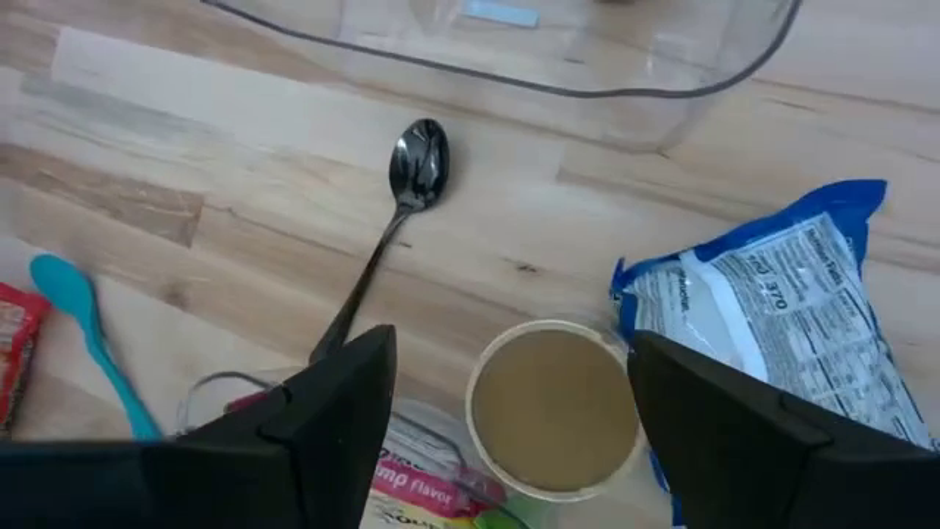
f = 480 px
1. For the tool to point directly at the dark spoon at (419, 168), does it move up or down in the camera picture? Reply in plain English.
Move the hand up.
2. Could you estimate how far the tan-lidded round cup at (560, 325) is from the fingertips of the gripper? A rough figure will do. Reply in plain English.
I'd put it at 5 centimeters.
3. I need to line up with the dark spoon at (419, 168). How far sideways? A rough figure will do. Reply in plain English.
4 centimeters to the left, more or less.
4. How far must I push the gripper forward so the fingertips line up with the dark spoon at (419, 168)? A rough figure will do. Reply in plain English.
Looks like 18 centimeters.
